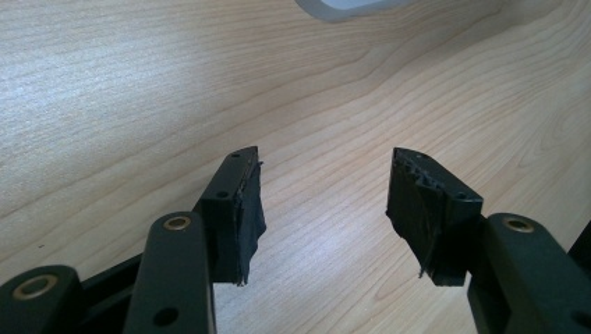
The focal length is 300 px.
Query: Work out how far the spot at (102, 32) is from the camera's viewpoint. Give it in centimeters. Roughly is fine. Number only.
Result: 10
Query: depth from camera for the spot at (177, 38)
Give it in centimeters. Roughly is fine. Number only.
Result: 11
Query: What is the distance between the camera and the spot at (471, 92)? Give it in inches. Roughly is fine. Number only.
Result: 9
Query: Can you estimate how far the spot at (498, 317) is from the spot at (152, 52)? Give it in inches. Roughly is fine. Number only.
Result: 5
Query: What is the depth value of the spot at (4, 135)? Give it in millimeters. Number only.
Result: 89
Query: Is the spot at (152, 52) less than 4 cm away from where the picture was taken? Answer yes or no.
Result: no
